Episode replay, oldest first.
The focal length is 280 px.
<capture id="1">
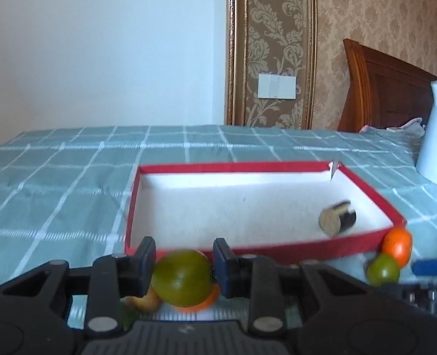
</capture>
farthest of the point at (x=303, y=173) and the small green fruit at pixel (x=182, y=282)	The point at (x=303, y=173).
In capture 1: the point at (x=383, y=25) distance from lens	120 cm.
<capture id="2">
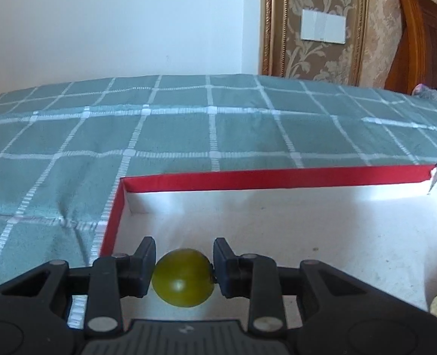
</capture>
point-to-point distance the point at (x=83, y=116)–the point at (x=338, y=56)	77 cm.
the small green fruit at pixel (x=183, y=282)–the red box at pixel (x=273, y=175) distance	12 cm.
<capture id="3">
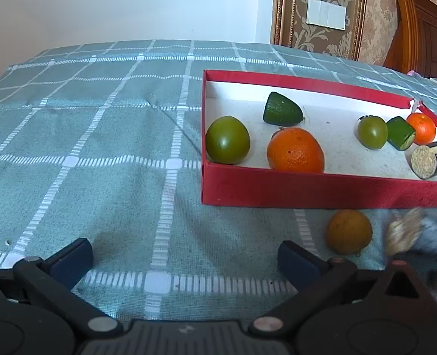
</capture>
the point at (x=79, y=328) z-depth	6 cm.
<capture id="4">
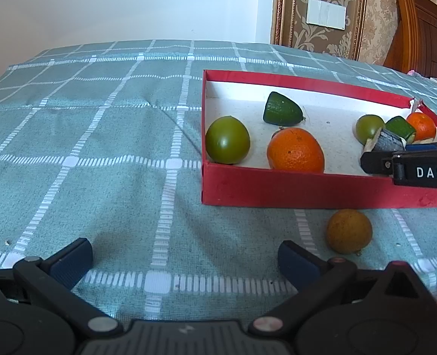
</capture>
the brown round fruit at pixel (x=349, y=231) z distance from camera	15 cm.
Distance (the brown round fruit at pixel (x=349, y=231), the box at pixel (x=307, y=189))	4 cm.
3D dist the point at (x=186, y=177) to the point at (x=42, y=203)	11 cm.
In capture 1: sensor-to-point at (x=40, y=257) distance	24 cm.
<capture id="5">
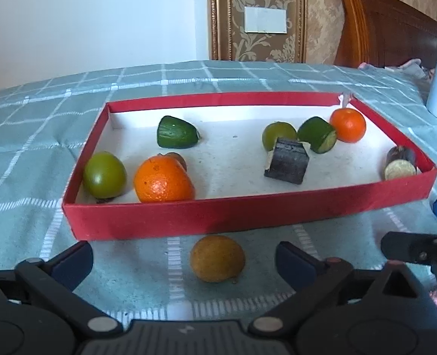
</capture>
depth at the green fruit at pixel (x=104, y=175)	19 cm.
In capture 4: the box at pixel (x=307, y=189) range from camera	18 cm.
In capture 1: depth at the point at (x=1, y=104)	71 cm.
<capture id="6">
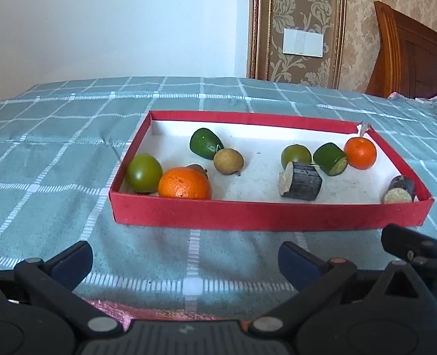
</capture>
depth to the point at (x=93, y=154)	32 cm.
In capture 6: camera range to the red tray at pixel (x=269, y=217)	22 cm.
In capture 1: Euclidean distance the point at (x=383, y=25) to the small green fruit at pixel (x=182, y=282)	167 cm.
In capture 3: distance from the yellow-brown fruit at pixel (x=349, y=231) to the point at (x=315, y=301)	9 cm.
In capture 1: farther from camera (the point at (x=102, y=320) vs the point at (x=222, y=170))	The point at (x=222, y=170).
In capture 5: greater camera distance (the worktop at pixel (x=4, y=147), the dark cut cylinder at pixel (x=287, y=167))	The worktop.
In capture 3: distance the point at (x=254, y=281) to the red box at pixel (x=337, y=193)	8 cm.
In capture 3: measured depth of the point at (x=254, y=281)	14 cm.
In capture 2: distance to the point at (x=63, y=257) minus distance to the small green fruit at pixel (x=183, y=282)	5 cm.
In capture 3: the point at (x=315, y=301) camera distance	7 cm.
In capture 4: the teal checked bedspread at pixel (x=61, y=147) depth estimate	23 cm.
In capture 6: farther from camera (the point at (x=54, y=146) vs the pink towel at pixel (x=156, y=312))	The point at (x=54, y=146).
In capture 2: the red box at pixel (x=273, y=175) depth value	22 cm.
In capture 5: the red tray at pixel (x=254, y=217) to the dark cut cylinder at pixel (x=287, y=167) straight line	6 cm.
